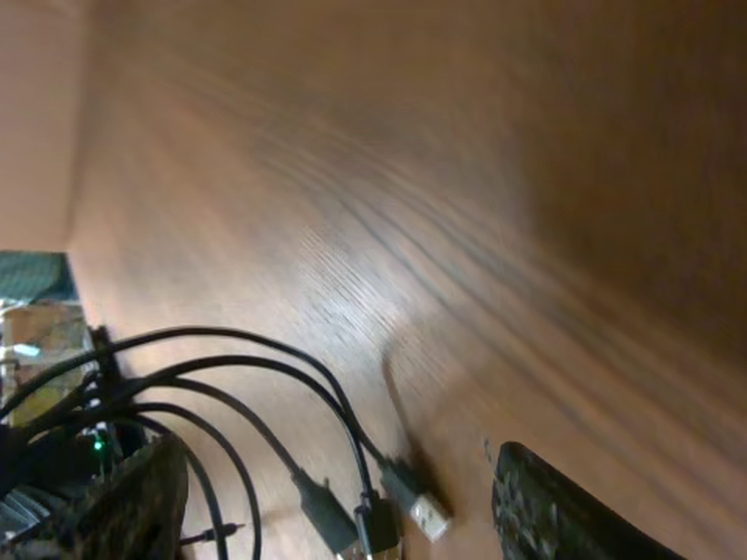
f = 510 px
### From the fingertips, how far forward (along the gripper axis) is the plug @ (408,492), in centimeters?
roughly 6.8 centimeters

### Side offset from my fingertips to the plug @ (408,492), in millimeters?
right 24 millimeters

